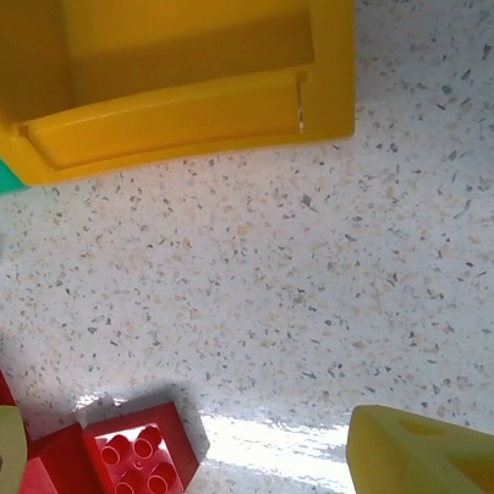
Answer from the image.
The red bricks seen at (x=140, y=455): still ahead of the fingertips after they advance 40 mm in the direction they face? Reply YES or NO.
YES.

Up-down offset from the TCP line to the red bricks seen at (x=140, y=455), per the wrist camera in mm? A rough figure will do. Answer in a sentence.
To line the gripper up with the red bricks seen at (x=140, y=455) in its own frame, it must move 89 mm down.

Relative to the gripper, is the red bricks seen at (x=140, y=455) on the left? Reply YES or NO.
YES.

